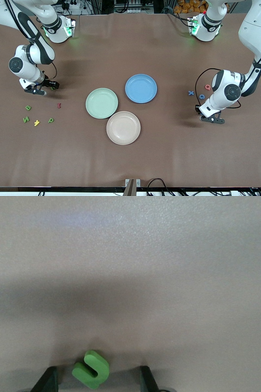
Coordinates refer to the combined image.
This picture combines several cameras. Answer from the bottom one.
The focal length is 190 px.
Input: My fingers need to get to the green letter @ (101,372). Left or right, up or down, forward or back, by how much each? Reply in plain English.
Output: 0.003 metres right, 0.012 metres up and 0.022 metres back to reach the green letter @ (101,372).
